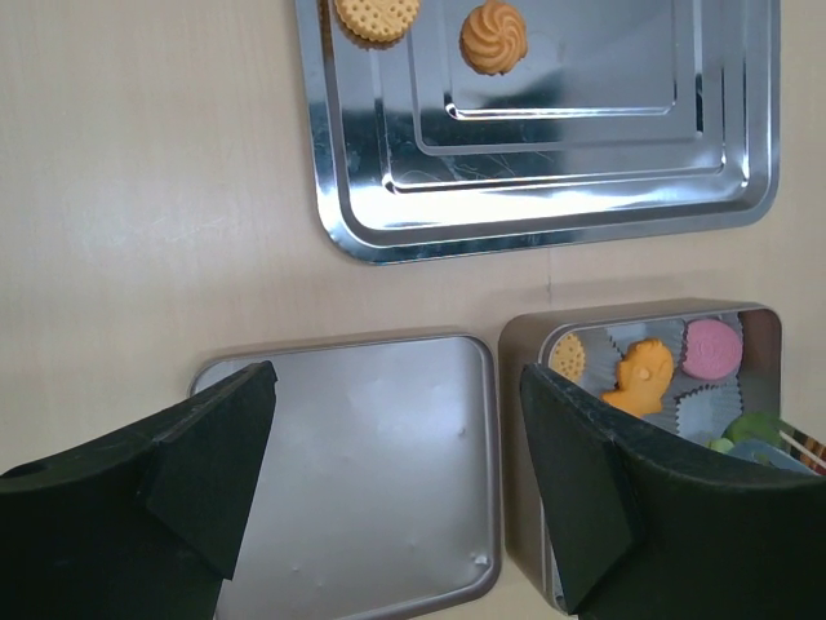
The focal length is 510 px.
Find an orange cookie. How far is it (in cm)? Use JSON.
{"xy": [647, 368], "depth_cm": 32.4}
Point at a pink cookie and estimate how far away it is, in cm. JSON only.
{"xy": [713, 342], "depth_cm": 35.7}
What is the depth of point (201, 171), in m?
0.274
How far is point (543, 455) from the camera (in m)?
0.123
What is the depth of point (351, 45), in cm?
29.0
